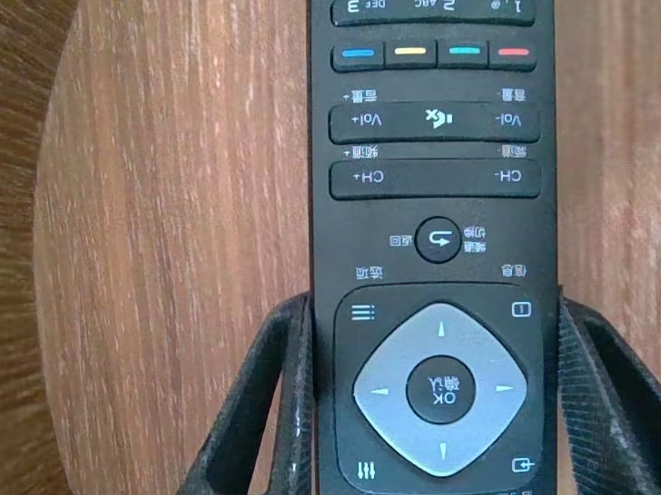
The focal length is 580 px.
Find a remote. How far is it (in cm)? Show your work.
Location: (436, 179)
Edges: (314, 324), (555, 322)
Size in the image = √((555 − 314)² + (324 − 322)²) = 241 px
Actual size ≈ 4.8 cm
Distance = focal length × actual size / size in the image = 580 × 4.8 / 241 = 11.6 cm
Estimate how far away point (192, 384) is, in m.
0.160
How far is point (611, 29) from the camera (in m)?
0.148
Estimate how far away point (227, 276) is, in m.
0.155
